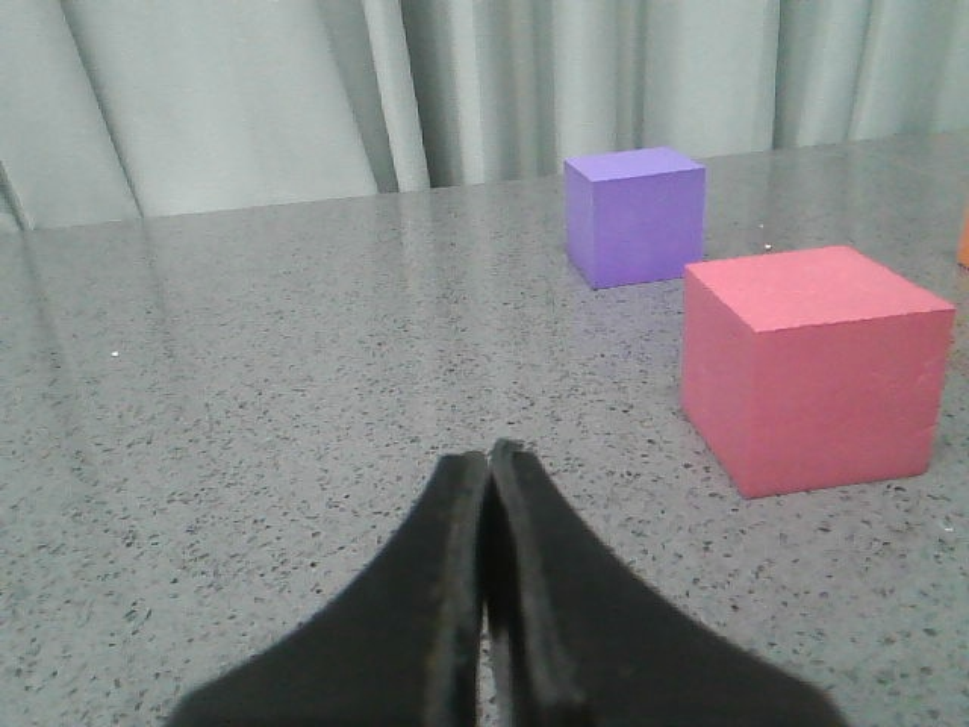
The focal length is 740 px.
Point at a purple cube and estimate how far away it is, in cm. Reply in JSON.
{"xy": [635, 215], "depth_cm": 38.7}
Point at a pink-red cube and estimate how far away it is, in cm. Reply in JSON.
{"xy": [812, 365], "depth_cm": 21.7}
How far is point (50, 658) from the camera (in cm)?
20.0
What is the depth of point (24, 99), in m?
0.573
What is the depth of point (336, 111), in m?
0.613
